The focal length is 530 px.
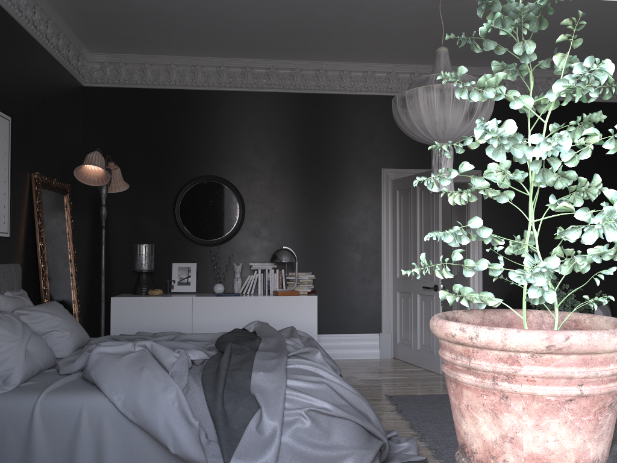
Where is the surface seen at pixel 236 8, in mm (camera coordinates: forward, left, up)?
(5487, 739, 2402)

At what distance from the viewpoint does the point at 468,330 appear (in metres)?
0.93

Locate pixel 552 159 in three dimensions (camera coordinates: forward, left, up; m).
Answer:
(0.97, -0.44, 0.15)

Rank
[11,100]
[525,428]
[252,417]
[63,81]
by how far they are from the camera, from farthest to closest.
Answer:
1. [63,81]
2. [11,100]
3. [252,417]
4. [525,428]

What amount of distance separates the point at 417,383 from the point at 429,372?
556mm

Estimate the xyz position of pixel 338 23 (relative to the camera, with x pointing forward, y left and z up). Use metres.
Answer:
(5.86, -0.33, 2.39)

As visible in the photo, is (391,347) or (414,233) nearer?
(414,233)

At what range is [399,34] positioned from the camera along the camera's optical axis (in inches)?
242

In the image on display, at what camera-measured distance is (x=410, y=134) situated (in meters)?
4.17

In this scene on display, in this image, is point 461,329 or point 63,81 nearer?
point 461,329

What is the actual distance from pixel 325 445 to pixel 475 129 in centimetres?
239

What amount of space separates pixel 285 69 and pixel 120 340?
4390 mm

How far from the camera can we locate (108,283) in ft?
22.3

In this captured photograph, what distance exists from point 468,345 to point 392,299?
6288 millimetres

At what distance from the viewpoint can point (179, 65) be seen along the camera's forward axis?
6880 mm

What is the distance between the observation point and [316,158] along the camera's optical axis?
23.3ft

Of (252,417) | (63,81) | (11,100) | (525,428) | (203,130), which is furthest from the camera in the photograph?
(203,130)

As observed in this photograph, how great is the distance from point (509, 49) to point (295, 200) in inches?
128

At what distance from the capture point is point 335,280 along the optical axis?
23.2 ft

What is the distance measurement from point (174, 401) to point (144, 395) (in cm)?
18

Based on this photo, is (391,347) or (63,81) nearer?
(63,81)

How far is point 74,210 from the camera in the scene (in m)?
6.49

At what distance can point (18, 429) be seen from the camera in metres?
2.99
